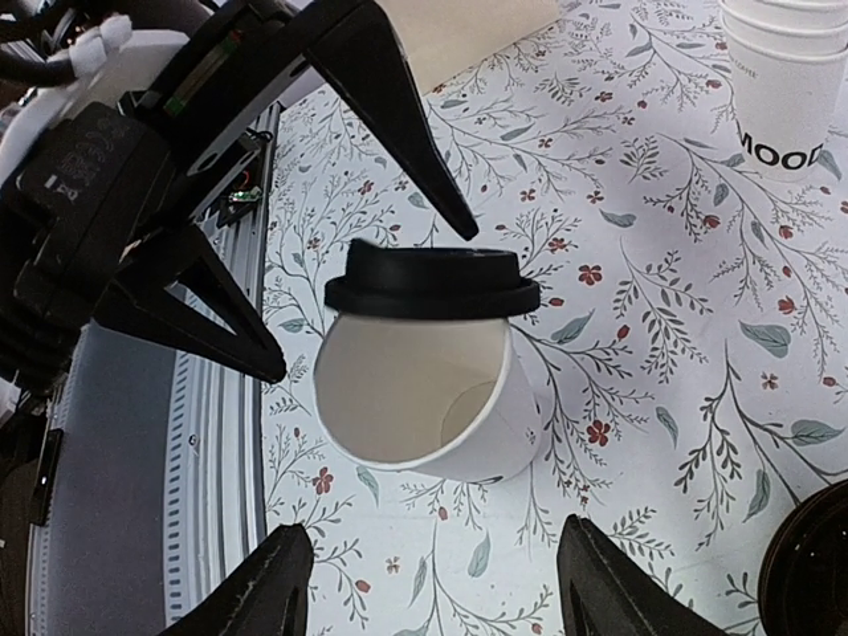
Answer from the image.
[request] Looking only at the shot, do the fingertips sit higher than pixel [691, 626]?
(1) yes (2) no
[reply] (1) yes
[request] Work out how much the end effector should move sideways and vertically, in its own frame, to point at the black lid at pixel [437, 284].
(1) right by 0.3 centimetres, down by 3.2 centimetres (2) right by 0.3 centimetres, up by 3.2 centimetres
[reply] (2) right by 0.3 centimetres, up by 3.2 centimetres
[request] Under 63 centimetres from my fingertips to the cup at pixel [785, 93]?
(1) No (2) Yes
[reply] (2) Yes
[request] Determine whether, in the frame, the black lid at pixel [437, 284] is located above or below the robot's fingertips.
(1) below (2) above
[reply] (2) above
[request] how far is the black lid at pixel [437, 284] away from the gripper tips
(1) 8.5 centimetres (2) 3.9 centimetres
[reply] (1) 8.5 centimetres
